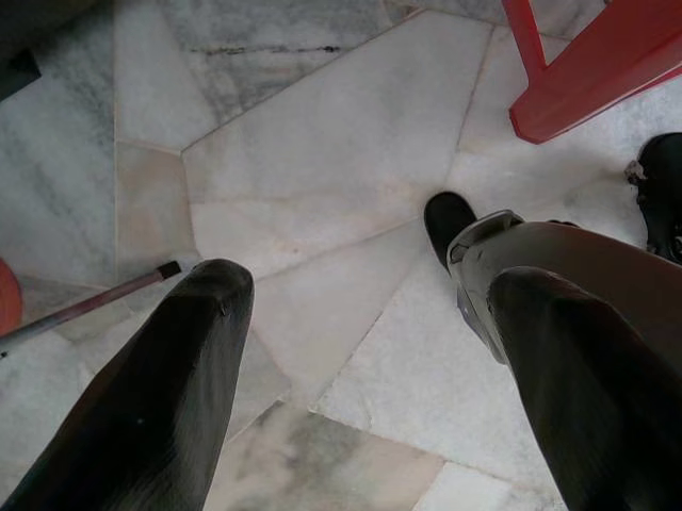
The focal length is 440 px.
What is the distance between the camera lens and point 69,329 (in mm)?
751

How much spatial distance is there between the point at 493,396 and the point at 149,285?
573 mm

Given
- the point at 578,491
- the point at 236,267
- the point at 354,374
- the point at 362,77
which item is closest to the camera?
the point at 578,491

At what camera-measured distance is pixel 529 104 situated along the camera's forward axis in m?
0.505

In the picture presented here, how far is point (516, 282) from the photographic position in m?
0.094

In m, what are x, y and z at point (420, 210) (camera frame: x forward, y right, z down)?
(0.618, 0.108, -0.066)

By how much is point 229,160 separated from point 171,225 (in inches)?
5.66

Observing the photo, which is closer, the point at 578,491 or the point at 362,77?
the point at 578,491

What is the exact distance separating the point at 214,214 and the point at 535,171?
0.471m

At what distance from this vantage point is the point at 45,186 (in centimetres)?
70.2

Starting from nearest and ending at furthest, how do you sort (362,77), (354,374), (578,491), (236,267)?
(578,491)
(236,267)
(362,77)
(354,374)

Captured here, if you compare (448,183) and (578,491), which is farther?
(448,183)

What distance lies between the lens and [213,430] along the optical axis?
7.6cm

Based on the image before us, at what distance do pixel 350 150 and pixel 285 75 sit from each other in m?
0.140

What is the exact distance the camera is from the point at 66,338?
0.756 m

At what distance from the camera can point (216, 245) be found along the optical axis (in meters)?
0.673

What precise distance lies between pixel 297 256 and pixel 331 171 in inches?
5.38

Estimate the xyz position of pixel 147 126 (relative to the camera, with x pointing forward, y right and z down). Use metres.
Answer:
(0.652, -0.300, -0.199)

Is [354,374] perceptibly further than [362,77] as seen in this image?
Yes

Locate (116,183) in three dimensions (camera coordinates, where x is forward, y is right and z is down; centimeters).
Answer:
(67.9, -36.2, -11.6)

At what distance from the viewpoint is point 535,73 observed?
1.526 ft

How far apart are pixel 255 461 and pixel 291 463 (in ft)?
0.213

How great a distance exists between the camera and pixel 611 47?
0.317 metres
